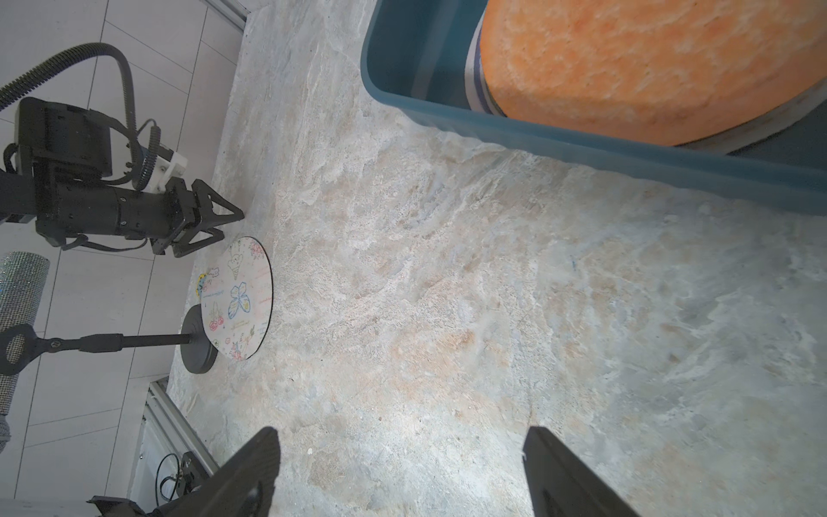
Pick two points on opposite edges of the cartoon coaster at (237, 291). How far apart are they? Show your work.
Actual span ≈ 18.5 cm
Edge pixels: (232, 243), (242, 360)
Span in pixels = √((242 − 232)² + (360 − 243)²) = 117 px
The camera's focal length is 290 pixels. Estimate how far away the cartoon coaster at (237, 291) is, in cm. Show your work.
Distance = focal length × actual span / span in pixels = 290 × 18.5 / 117 = 45.9 cm
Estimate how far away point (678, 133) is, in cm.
17.1
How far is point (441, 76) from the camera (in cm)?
28.9
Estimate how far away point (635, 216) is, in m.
0.201
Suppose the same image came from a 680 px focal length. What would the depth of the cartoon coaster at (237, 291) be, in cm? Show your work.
Distance = focal length × actual span / span in pixels = 680 × 18.5 / 117 = 107.5 cm
